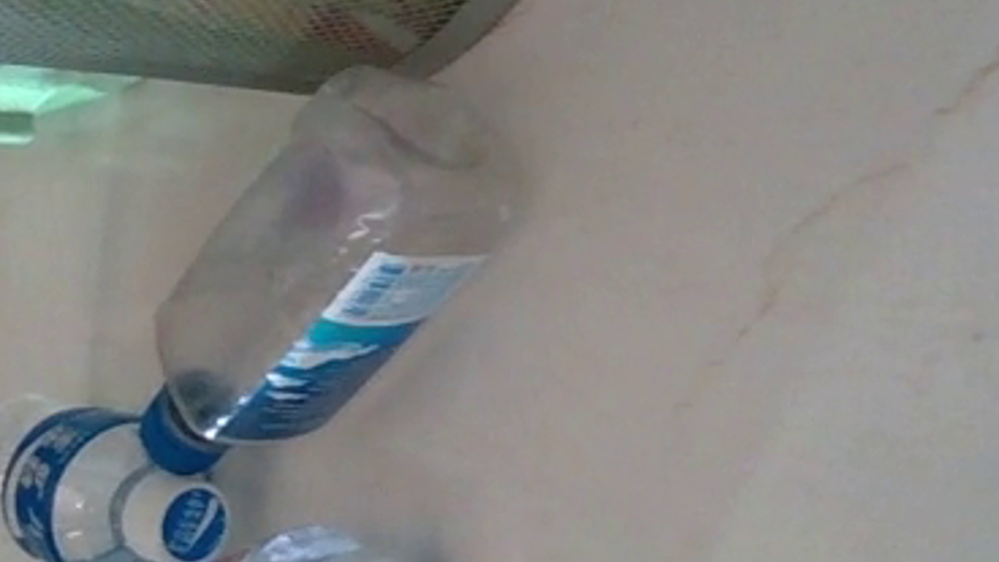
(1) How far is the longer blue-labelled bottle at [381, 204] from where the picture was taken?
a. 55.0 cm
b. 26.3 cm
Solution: b. 26.3 cm
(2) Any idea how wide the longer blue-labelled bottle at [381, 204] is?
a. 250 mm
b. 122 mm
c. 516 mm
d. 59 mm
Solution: d. 59 mm
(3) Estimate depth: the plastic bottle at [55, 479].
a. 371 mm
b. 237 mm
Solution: a. 371 mm
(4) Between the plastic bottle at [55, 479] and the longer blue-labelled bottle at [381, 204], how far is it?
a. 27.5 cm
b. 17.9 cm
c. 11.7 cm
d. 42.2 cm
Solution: b. 17.9 cm
